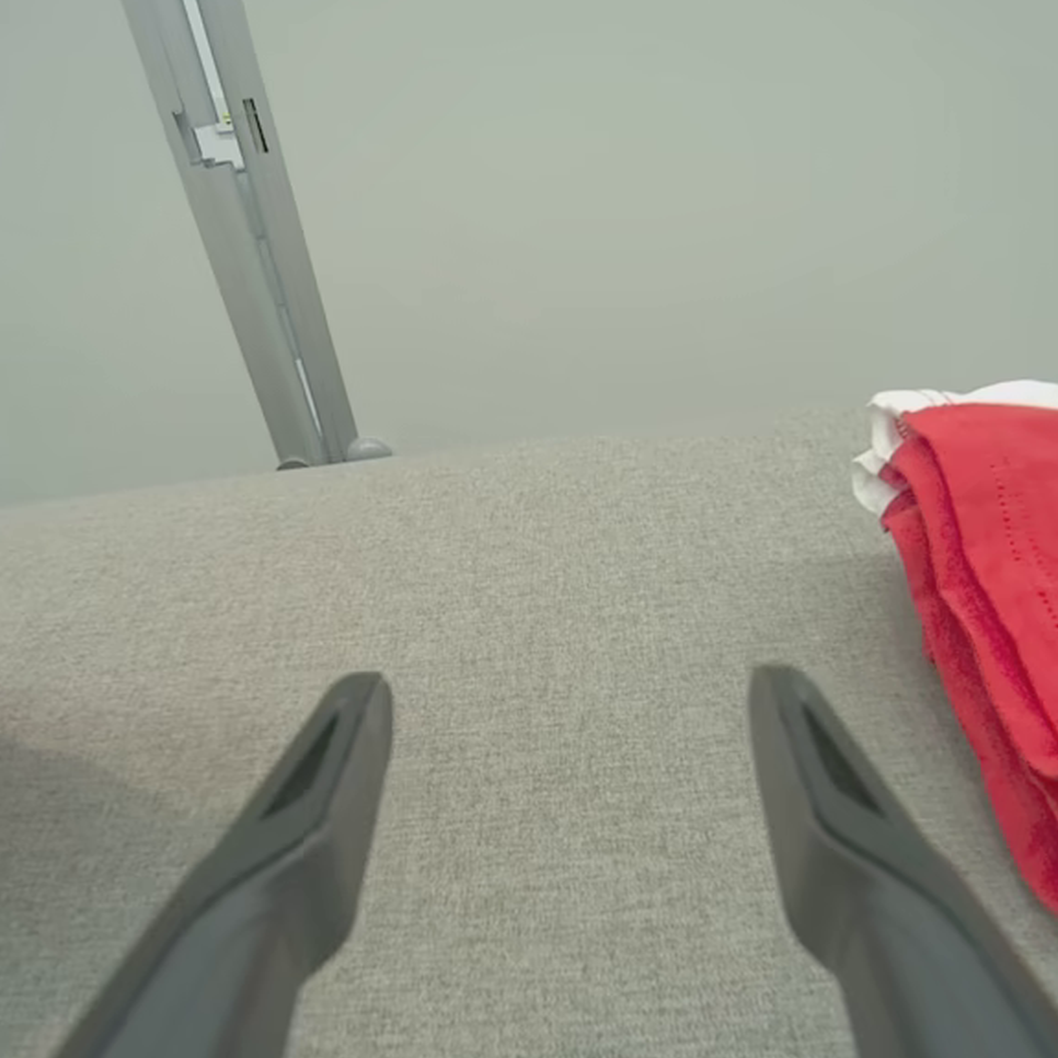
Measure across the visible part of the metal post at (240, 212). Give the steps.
True size ~ 7.4 cm
Endpoints: (198, 226), (291, 196)
Size in pixels = sqrt((291 - 198)**2 + (226 - 196)**2) = 98 px
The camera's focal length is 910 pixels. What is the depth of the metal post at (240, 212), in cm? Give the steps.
Depth = focal length * true size / size in pixels = 910 * 7.4 / 98 = 68.7 cm
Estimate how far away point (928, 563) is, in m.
0.24
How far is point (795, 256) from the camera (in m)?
0.70
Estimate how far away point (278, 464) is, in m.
0.79
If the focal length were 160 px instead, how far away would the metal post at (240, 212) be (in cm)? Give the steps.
Depth = focal length * true size / size in pixels = 160 * 7.4 / 98 = 12.1 cm
